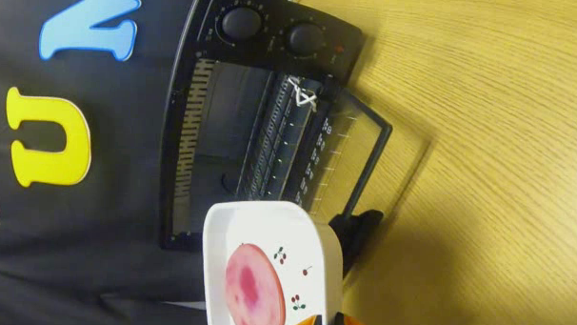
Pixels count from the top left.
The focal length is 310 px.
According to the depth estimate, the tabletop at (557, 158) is 0.13 m from the camera.
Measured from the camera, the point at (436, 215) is 0.21 m away.
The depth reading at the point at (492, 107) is 0.17 m.
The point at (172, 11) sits 0.63 m from the camera.
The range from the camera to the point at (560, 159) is 0.13 m.
